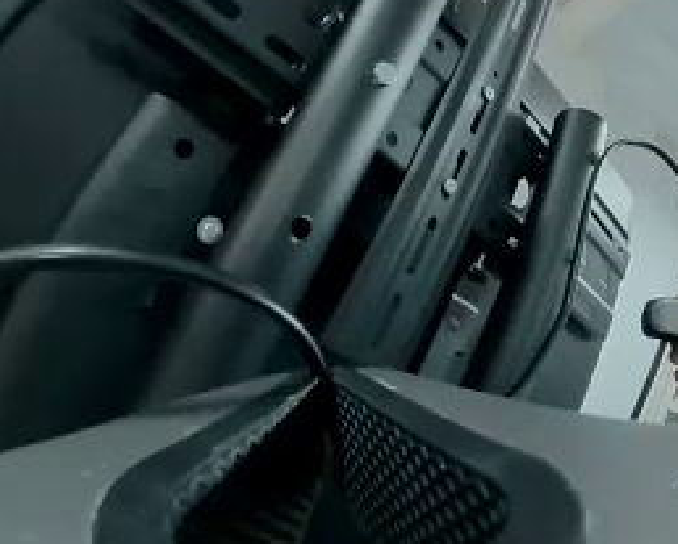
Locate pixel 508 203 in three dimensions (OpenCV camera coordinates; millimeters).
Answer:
(148, -55, 329)

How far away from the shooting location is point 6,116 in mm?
211

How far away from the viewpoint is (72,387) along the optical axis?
0.779 ft

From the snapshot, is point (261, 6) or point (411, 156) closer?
point (261, 6)

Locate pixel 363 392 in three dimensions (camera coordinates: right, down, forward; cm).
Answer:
(0.6, 3.2, 10.6)

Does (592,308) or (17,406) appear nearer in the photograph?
(17,406)

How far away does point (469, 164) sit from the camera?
296 mm

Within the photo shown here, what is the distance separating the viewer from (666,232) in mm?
1965

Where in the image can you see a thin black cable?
(22, 269)

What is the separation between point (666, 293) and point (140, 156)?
2.66 metres

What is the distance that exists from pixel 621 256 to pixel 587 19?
1679mm

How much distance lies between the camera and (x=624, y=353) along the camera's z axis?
6.056 feet

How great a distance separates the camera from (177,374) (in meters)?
0.18

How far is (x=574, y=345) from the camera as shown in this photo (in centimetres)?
60.4

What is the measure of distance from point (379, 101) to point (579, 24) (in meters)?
2.00

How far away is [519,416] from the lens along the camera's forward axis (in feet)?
0.27

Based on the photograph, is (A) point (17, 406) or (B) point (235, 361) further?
(A) point (17, 406)

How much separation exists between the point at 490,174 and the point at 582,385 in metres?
0.53
